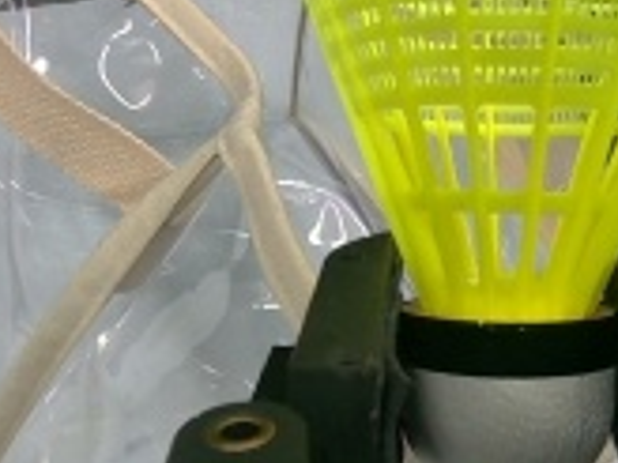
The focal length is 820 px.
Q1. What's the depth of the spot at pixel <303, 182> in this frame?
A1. It's roughly 43cm from the lens.

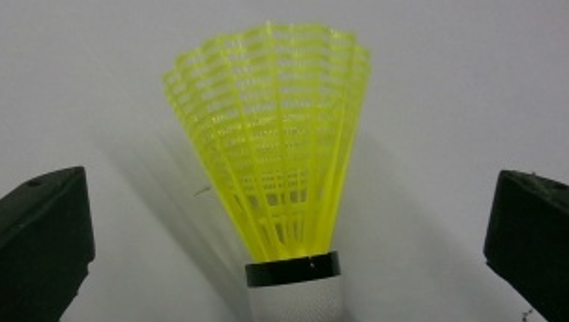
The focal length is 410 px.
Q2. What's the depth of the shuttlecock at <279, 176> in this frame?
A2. It's roughly 10cm from the lens.

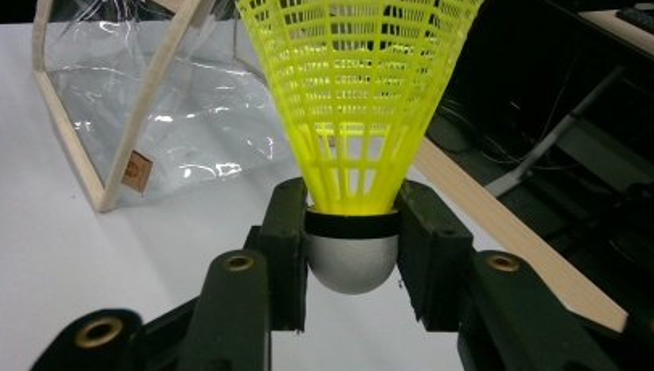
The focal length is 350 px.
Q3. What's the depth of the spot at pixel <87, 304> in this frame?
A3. It's roughly 23cm from the lens.

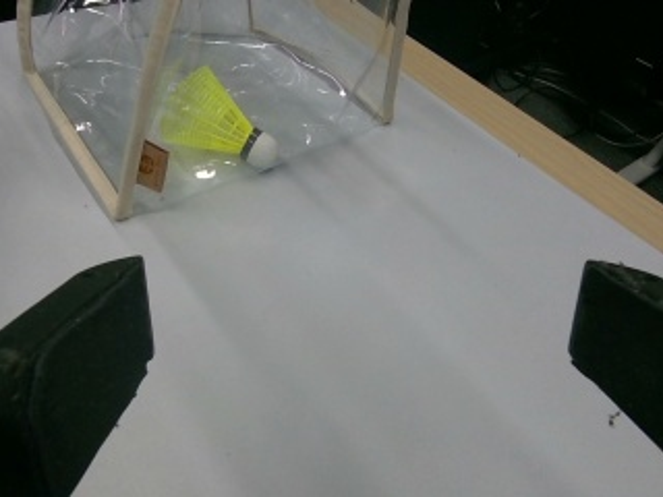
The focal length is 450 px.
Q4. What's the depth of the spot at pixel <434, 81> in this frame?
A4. It's roughly 51cm from the lens.

